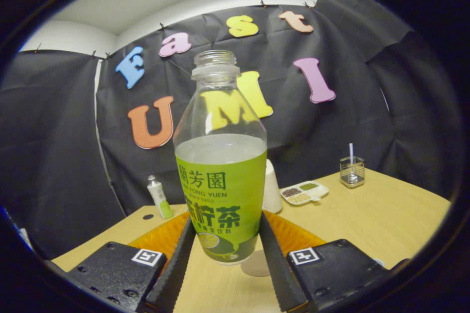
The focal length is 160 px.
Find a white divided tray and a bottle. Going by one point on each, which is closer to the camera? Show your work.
White divided tray: at (304, 193), depth ~ 50.2 cm
Bottle: at (220, 142), depth ~ 9.0 cm
Depths: 9.0 < 50.2
Closer to the camera: bottle
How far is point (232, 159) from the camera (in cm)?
8.9
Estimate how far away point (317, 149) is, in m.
0.70
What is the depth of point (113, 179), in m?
0.78
